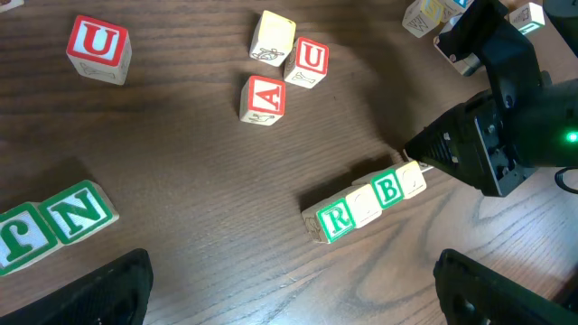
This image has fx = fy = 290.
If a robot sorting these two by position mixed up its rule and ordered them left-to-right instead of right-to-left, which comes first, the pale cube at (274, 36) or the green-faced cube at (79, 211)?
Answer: the green-faced cube
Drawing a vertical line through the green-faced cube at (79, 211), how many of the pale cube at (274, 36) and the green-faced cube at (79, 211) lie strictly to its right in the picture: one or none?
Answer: one
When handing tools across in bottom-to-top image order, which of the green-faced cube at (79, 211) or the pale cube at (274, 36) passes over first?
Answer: the green-faced cube
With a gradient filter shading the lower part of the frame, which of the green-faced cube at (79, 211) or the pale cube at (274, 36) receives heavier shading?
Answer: the green-faced cube
